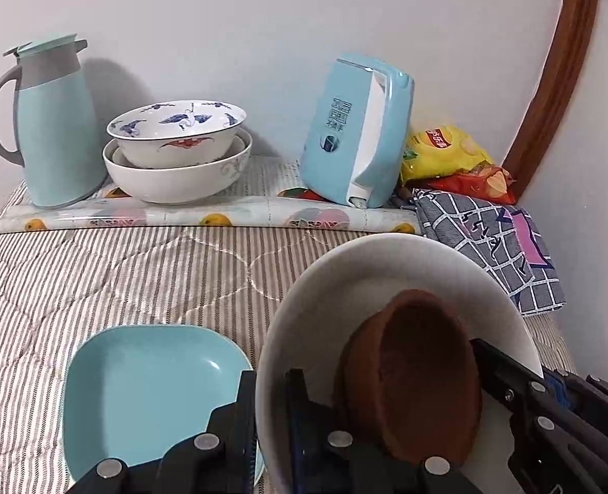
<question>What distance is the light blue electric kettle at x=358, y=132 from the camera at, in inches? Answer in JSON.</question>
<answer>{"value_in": 14.8}</answer>
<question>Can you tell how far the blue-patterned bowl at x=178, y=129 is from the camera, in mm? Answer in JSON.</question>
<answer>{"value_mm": 433}</answer>
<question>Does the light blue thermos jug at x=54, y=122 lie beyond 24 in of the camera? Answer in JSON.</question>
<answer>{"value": false}</answer>
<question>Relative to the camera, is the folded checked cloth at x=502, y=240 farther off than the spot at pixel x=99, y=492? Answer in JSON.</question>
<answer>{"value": true}</answer>
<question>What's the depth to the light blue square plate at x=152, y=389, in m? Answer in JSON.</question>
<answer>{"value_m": 0.208}</answer>
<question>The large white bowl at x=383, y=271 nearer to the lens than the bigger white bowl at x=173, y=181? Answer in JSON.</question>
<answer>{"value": true}</answer>
